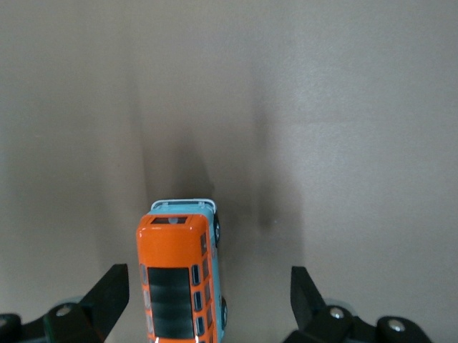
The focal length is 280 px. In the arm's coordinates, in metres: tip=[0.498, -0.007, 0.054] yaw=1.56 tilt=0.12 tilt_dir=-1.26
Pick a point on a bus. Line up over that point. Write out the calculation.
Bus: at (179, 279)
Going straight down, the gripper lands at: (217, 259)
Gap right in the image ≈ -0.019 m
Gap up in the image ≈ -0.002 m
Image right, in the arm's axes = (cos(yaw), sin(yaw)) = (cos(1.56), sin(1.56)) = (0.011, 1.000)
Image up, in the arm's axes = (-sin(yaw), cos(yaw)) = (-1.000, 0.011)
Move = gap right · image right + gap up · image up = -0.019 · (0.011, 1.000) + (-0.002) · (-1.000, 0.011) = (0.002, -0.019) m
Goal = tip + move = (0.498, -0.007) + (0.002, -0.019) = (0.500, -0.026) m
Distance to move = √(0.002² + (-0.019)²) = 0.019 m
Already lined up (within 0.02 m)? 0.019 < 0.02, so yes
